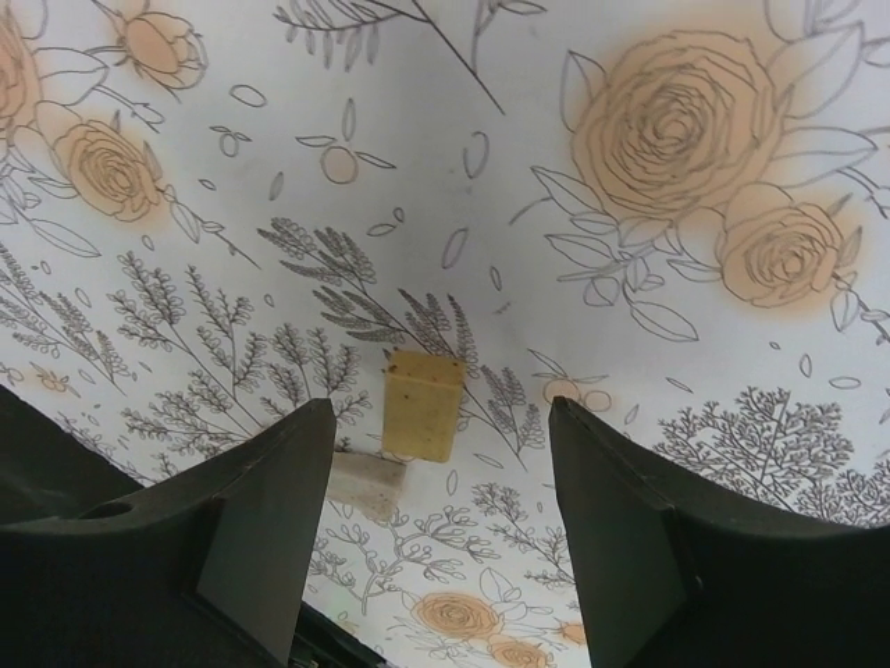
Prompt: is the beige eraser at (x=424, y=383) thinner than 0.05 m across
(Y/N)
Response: Y.

